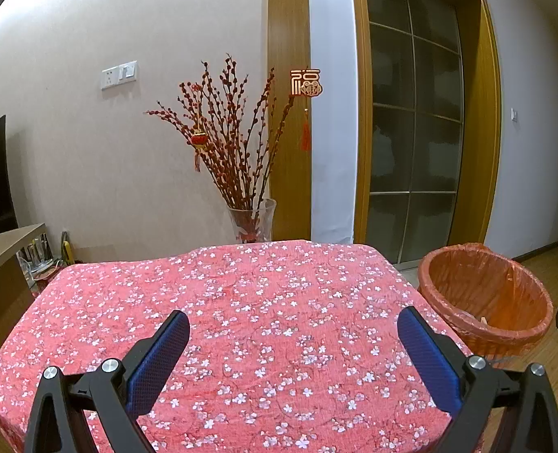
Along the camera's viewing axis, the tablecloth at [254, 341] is 270 millimeters out.
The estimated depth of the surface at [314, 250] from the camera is 460 millimeters.
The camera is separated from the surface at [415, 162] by 1330 millimeters.
